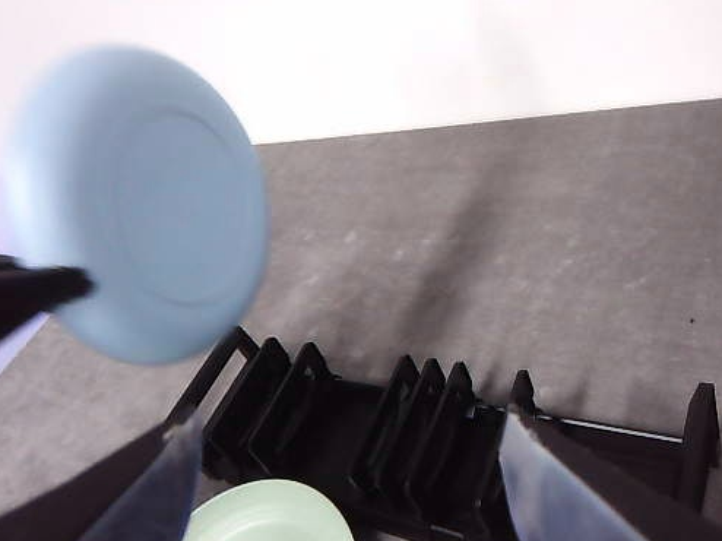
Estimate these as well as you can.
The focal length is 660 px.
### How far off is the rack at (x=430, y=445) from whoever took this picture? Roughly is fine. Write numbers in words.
Four hundred thirty-five millimetres

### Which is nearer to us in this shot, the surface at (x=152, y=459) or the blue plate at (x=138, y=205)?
The surface at (x=152, y=459)

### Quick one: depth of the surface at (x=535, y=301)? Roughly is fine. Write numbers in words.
Five hundred eighty-nine millimetres

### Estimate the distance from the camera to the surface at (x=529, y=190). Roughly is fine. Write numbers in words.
Six hundred ninety-six millimetres

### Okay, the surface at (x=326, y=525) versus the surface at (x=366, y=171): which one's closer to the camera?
The surface at (x=326, y=525)

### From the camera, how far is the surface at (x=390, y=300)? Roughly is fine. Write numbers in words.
Six hundred sixty-eight millimetres

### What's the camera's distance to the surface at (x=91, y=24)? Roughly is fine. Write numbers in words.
Nine hundred ninety-three millimetres

